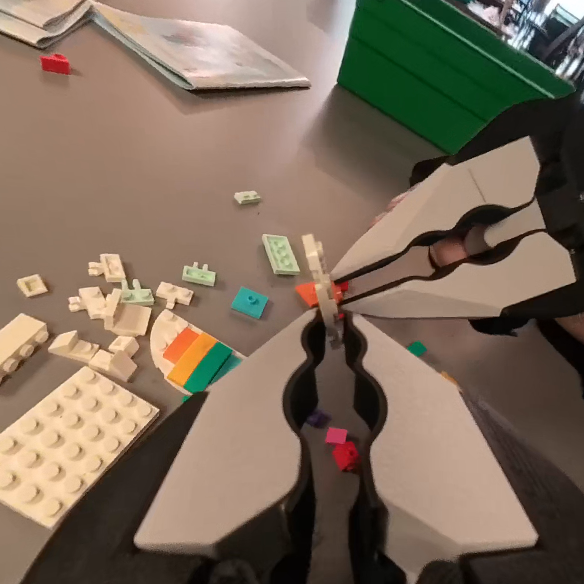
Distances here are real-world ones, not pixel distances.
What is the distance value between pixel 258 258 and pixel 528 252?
0.15 metres

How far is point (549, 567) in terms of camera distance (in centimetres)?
5.0

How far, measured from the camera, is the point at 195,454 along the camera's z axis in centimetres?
7.8

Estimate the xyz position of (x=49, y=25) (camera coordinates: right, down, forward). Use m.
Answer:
(-0.177, -0.192, 0.366)

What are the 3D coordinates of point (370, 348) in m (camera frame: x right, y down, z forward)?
(0.022, 0.017, 0.109)

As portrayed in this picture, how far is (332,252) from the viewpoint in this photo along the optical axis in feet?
0.95

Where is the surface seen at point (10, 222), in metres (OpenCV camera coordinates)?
(-0.130, -0.029, 0.217)

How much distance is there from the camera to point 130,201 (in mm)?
257

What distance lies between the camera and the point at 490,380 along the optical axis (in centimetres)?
24.3

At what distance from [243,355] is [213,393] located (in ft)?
0.34

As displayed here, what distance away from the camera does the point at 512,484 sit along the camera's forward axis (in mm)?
64

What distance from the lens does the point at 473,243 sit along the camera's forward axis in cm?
19.8

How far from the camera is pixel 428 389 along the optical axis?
91mm

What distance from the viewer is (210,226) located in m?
0.27

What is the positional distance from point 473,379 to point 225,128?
0.27 metres

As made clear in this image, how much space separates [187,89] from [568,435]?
0.40m
